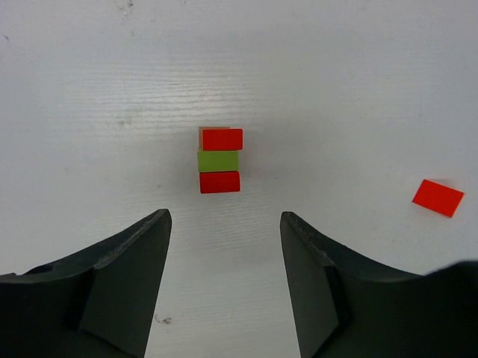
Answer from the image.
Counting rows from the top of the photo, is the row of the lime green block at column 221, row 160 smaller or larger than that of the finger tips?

Smaller

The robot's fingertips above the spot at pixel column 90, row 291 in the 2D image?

Yes

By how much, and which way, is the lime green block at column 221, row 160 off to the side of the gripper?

Left by 4 millimeters

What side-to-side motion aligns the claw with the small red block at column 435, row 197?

Right by 191 millimeters

